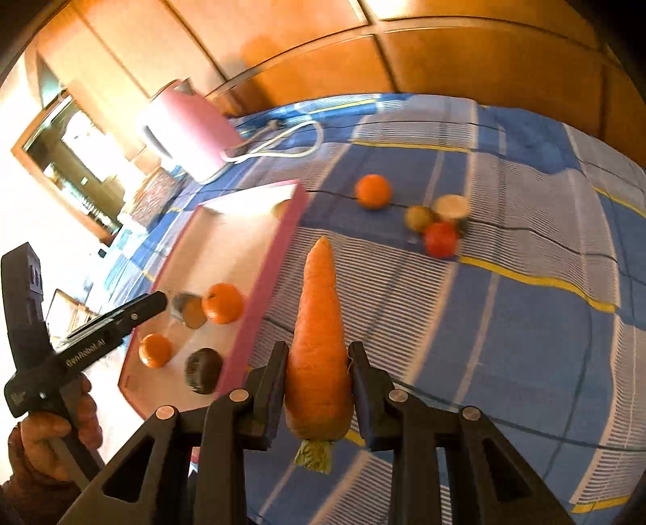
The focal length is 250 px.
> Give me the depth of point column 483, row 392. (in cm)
12.2 cm
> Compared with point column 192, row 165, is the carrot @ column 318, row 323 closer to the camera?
Yes
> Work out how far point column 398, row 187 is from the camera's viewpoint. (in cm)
24.2 cm
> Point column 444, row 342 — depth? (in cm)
15.1 cm
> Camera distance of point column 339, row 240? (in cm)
23.5 cm
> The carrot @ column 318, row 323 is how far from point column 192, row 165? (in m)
0.495 m
